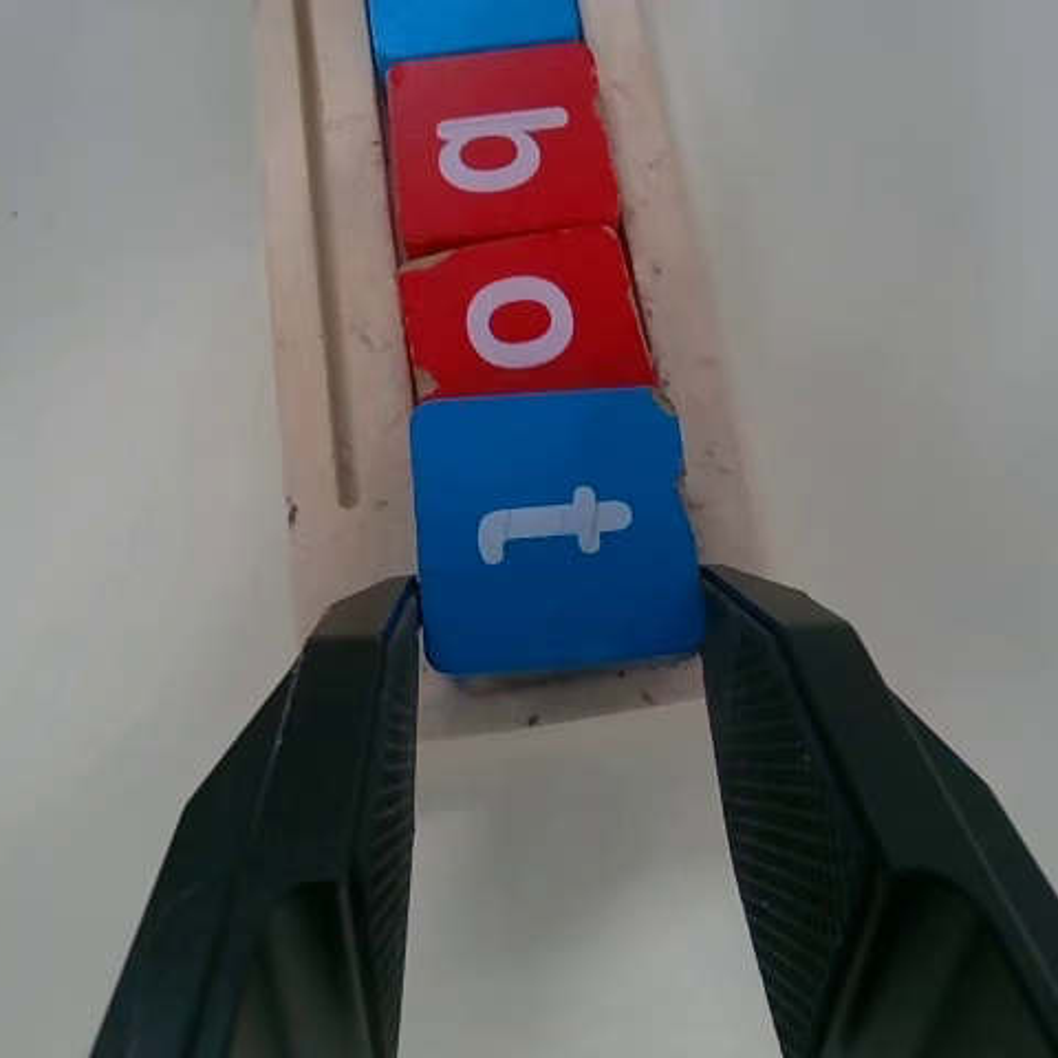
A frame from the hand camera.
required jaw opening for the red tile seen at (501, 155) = 2.7 cm.
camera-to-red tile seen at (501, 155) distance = 10.9 cm.
